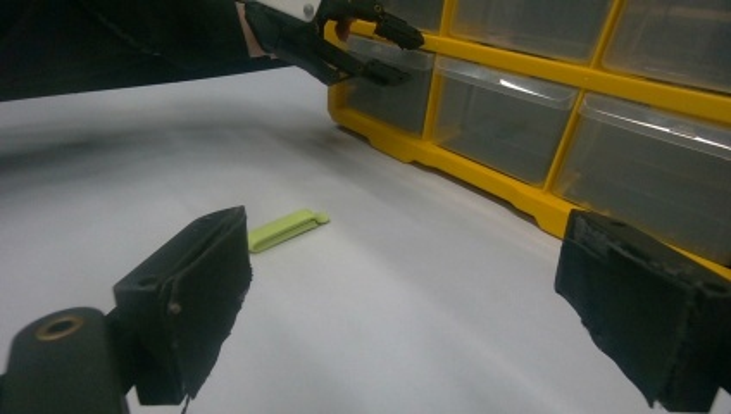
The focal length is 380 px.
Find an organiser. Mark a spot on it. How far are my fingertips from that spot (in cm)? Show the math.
Where the fingertips would meet: pixel (394, 228), depth ≈ 11.2 cm
Organiser: pixel (552, 130), depth ≈ 27.4 cm
Ahead = object depth − fingertip depth = 27.4 − 11.2 = 16.2 cm
Right of the fingertips ≈ 12.9 cm
Down from the fingertips ≈ -6.3 cm
Straight-line distance = √(ahead² + right² + down²) = √(16.2² + 12.9² + (-6.3)²) = 21.6 cm
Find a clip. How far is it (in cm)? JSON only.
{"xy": [283, 228], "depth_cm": 26.1}
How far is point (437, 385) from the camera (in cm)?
18.0
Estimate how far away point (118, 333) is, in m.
0.062
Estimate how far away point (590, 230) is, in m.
0.081
